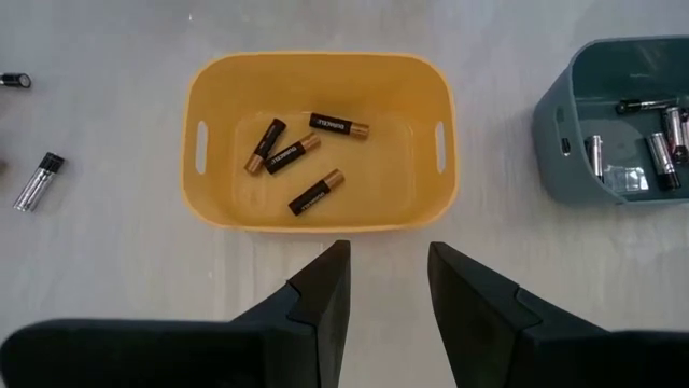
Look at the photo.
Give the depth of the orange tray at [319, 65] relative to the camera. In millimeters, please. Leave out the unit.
215

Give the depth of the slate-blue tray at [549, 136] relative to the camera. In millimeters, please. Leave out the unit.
238

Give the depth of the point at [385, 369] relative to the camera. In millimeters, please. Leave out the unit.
229

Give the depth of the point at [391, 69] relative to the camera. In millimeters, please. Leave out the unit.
217

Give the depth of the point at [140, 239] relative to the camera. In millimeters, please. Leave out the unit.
240

